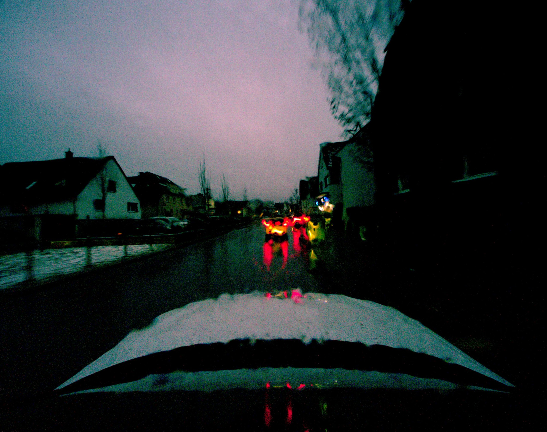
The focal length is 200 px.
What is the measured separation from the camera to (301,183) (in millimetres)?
59461

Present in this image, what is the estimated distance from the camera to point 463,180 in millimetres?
6408

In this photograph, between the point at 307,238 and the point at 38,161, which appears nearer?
the point at 307,238

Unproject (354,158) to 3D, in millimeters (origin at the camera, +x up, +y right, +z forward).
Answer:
(1036, 1428, 3781)

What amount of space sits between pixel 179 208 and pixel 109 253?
3929 centimetres

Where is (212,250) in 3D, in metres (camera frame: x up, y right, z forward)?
(-1.59, -2.96, 9.29)

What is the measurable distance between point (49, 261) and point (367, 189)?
770 inches

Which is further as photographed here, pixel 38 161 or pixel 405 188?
pixel 38 161

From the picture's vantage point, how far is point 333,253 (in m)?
7.87

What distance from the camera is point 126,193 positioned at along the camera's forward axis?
27.0 m

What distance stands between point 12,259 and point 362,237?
15416 mm

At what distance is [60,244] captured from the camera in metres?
11.3

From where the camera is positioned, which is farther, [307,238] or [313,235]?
[307,238]

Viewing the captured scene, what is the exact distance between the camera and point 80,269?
20.0 ft

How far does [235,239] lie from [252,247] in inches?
143

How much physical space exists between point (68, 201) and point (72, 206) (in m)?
0.78

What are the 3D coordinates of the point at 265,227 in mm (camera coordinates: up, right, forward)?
(-897, -848, 14379)

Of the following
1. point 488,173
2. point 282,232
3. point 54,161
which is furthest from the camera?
point 54,161

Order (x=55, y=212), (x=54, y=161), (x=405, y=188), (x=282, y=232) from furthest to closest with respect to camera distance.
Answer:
(x=54, y=161), (x=55, y=212), (x=282, y=232), (x=405, y=188)

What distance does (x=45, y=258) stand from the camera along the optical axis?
8.29 m

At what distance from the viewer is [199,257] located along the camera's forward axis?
7689mm

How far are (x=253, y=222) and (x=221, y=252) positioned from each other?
3312cm

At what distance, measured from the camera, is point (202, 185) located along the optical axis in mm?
18399
